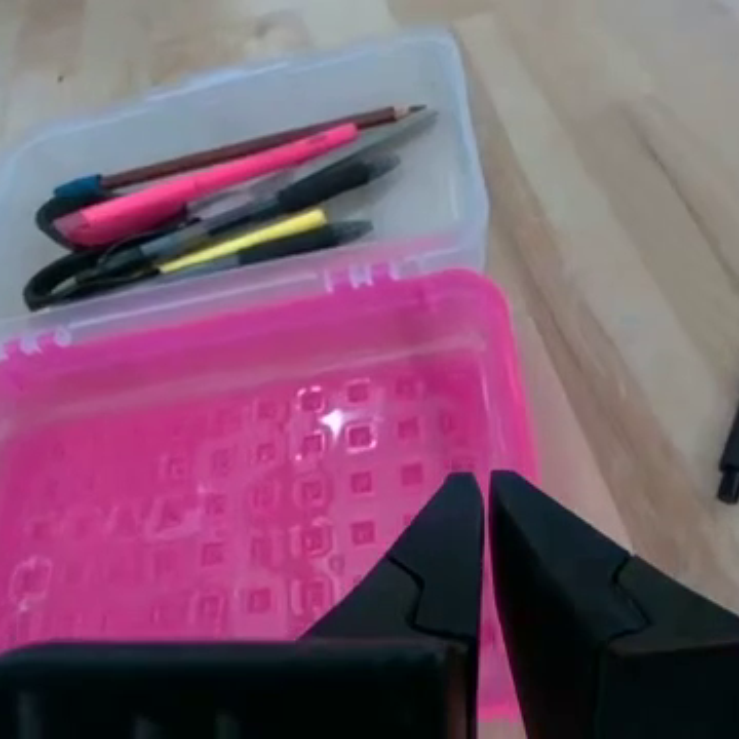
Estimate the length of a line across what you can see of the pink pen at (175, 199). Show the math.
True size ~ 13.6 cm
Edges: (66, 236), (356, 139)
Apparent size = sqrt((356 - 66)**2 + (236 - 139)**2) = 306 px
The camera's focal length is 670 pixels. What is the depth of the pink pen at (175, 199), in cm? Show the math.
Distance = focal length * true size / apparent size = 670 * 13.6 / 306 = 29.8 cm
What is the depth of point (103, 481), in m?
0.245
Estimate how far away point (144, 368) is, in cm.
25.1
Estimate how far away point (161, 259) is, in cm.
28.5
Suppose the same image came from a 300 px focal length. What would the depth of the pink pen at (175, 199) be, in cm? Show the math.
Distance = focal length * true size / apparent size = 300 * 13.6 / 306 = 13.3 cm
